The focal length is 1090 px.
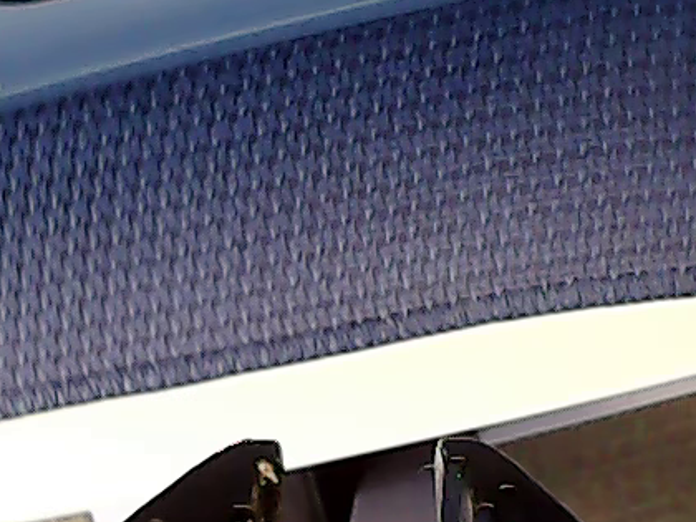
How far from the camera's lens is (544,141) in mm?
333

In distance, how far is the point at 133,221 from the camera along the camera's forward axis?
0.336 meters

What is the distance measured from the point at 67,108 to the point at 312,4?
83mm

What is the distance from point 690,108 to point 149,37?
16.5 centimetres

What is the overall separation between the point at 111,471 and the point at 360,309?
97 millimetres

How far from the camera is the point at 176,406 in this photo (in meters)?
0.345

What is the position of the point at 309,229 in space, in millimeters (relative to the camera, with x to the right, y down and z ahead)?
(-12, -10, 336)

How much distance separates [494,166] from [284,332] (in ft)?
0.271

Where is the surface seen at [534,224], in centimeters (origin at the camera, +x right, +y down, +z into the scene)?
(5.7, -1.1, 33.6)

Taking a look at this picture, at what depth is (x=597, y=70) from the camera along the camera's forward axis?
0.331 meters

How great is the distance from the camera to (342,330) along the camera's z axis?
33.9 centimetres

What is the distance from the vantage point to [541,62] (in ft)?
1.085

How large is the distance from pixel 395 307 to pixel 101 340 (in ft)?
0.303

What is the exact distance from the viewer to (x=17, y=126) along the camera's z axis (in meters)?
0.333

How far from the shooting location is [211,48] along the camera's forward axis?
330mm

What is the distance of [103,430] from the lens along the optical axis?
0.346 m

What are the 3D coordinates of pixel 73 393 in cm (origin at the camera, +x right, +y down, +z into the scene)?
(-8.7, 4.2, 34.1)
